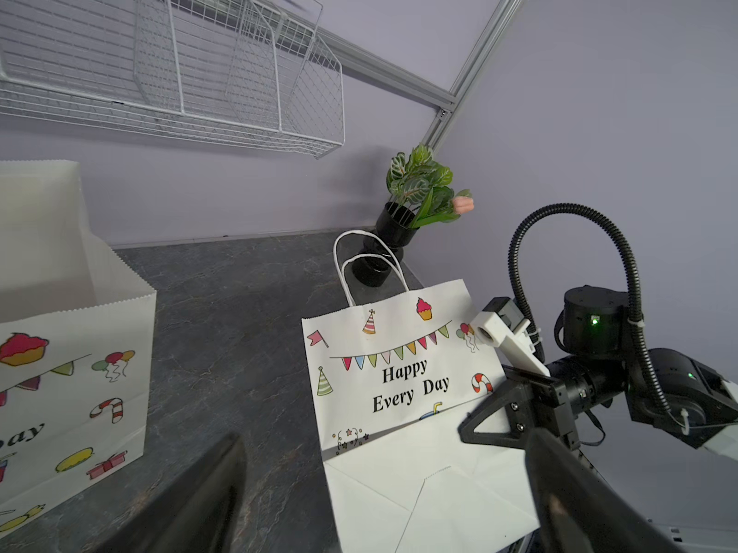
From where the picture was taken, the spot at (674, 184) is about 53.2 centimetres away.
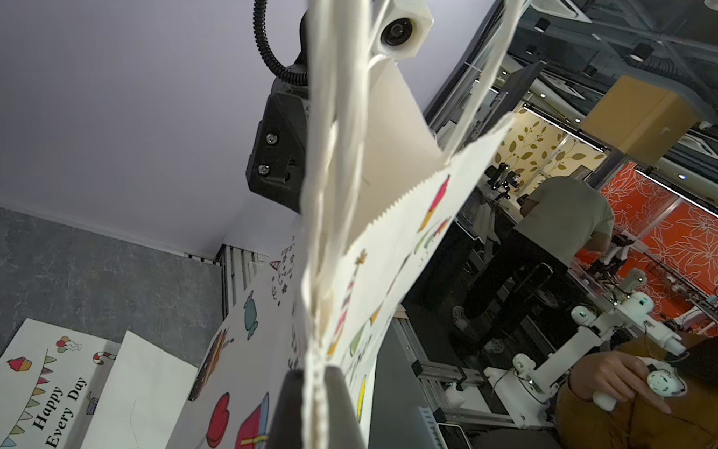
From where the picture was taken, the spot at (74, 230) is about 63.3 centimetres away.
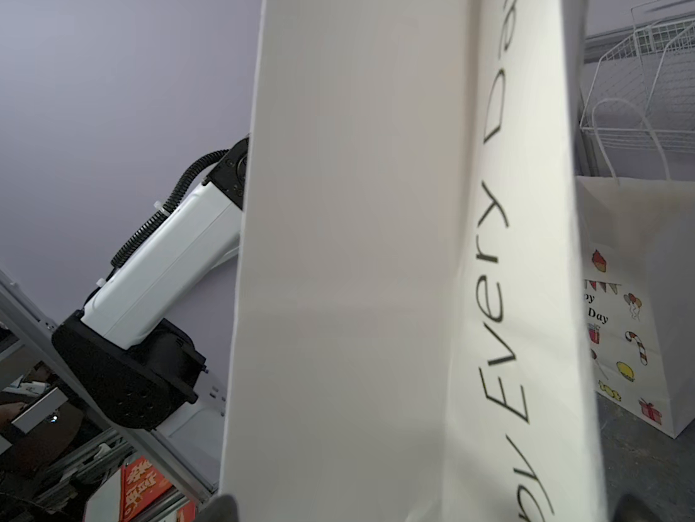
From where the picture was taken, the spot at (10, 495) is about 114.5 centimetres away.
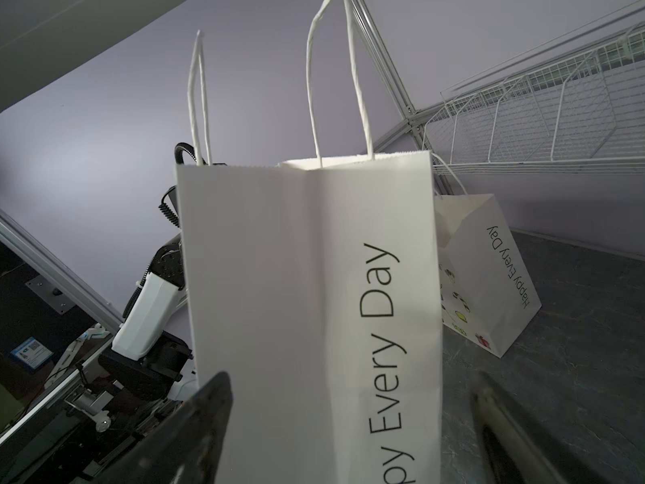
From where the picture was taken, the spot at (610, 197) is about 46.7 centimetres away.
